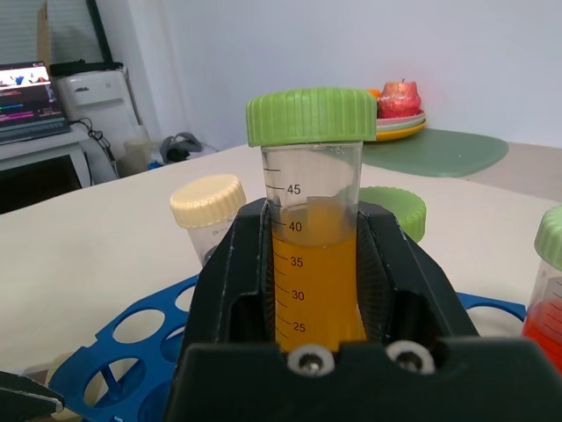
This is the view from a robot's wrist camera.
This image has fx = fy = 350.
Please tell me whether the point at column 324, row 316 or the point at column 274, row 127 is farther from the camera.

The point at column 324, row 316, I'd say.

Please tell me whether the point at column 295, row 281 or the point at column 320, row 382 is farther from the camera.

The point at column 295, row 281, I'd say.

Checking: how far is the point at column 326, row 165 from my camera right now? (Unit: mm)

I'd say 80 mm.

